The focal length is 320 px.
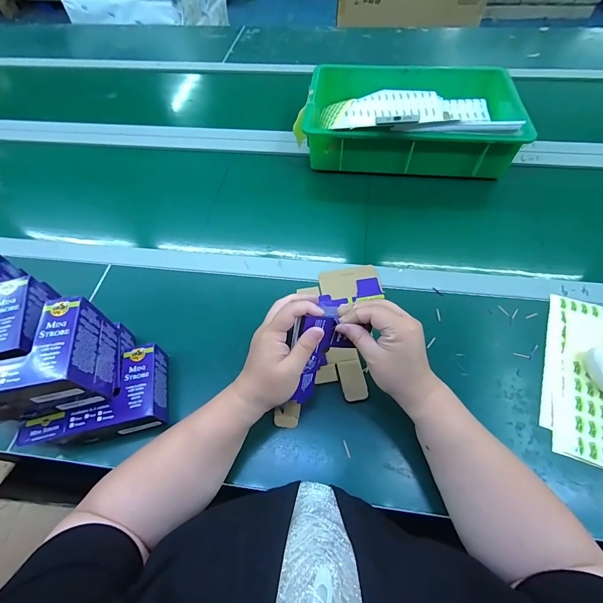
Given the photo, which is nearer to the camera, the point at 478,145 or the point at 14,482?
the point at 14,482

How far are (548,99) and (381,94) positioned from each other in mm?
1511

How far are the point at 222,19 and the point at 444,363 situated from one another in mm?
2168

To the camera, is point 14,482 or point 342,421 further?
point 14,482

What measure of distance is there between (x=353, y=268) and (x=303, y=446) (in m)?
0.277

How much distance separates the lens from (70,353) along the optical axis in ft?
1.054

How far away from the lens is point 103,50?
136.5cm

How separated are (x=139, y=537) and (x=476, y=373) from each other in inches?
16.76

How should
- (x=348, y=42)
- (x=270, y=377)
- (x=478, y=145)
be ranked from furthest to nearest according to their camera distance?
(x=348, y=42)
(x=478, y=145)
(x=270, y=377)

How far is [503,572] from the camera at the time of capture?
0.289 meters

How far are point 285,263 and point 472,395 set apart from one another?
1.120 ft

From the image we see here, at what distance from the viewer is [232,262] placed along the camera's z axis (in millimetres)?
571

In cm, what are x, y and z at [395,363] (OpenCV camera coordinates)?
(9.6, 6.4, 33.1)

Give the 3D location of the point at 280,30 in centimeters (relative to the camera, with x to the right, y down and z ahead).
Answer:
(-7.0, -88.4, 105.4)

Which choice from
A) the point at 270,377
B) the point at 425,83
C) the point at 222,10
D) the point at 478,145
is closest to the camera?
the point at 270,377

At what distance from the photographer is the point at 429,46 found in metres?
1.076

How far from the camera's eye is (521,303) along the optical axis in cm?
48.7

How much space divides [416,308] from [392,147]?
1.062 feet

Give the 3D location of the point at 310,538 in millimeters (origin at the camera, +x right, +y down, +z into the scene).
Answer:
(7, 203, 276)

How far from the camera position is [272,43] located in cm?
104.1

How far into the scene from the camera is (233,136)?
0.738 metres

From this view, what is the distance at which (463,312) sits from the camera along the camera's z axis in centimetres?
48.1
